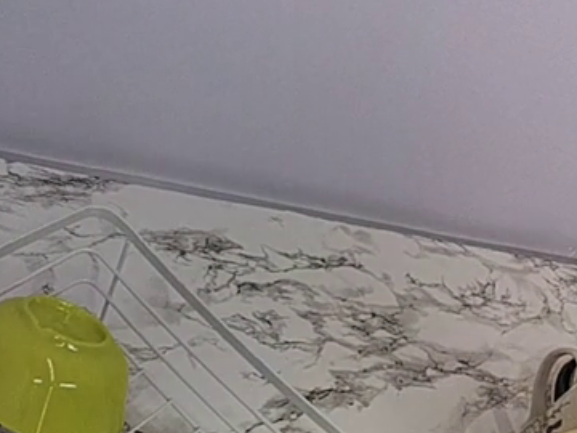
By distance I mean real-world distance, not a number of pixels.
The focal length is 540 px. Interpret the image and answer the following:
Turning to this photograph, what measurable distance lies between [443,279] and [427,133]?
181 mm

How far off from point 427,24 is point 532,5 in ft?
0.397

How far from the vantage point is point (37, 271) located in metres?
0.432

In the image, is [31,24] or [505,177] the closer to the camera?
[31,24]

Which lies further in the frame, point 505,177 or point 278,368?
point 505,177

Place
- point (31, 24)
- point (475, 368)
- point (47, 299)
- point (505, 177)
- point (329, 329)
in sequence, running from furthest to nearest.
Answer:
point (505, 177), point (475, 368), point (329, 329), point (31, 24), point (47, 299)

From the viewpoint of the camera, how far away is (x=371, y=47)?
1.692 ft

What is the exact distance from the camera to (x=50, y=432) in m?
0.260

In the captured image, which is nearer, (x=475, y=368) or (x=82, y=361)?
(x=82, y=361)

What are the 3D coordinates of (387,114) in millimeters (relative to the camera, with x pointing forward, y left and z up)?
(579, -107, 112)

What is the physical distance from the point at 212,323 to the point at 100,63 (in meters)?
0.263

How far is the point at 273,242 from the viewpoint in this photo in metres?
0.574

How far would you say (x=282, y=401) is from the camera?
0.440m

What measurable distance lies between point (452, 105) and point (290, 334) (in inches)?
12.19

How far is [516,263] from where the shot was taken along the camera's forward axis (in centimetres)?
73.6

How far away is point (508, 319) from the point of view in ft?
2.097

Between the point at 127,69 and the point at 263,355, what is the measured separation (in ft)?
0.962

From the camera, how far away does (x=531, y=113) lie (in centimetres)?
60.4

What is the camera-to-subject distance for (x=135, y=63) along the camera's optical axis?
19.22 inches

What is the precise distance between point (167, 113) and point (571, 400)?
0.463 metres

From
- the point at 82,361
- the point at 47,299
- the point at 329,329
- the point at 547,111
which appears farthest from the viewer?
the point at 547,111

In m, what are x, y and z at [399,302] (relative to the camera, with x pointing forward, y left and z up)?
(0.585, -0.122, -0.095)

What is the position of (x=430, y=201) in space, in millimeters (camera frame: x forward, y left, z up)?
(688, -184, 20)
